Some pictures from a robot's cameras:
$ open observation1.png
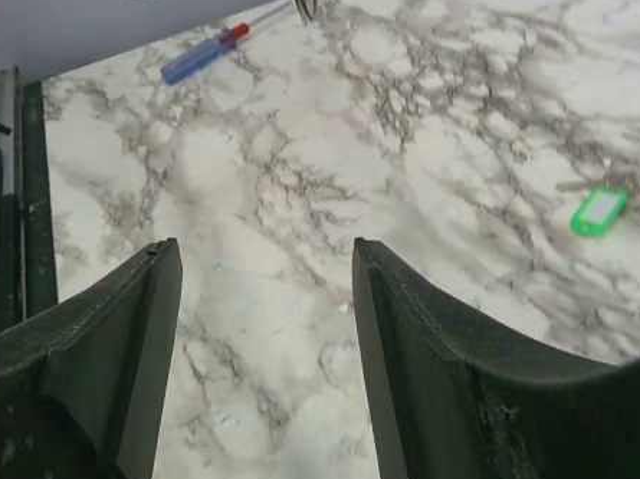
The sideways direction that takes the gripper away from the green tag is left.
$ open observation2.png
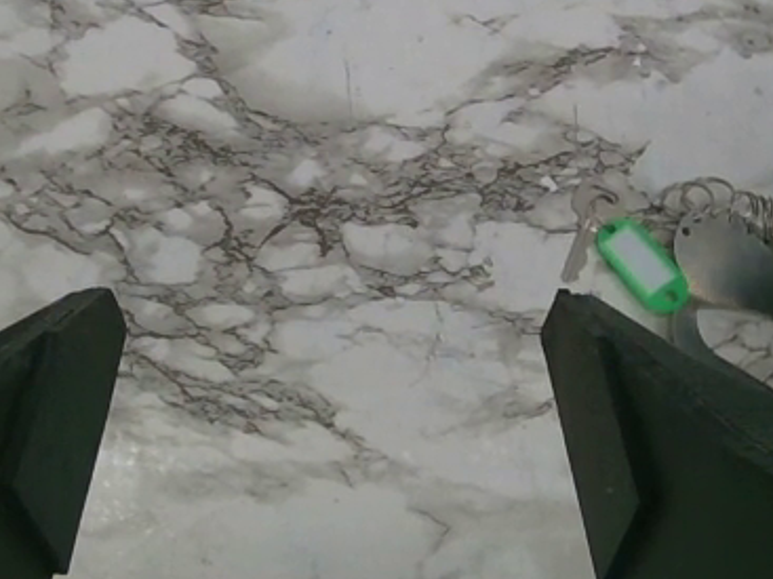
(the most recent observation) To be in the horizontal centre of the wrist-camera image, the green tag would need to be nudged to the left.
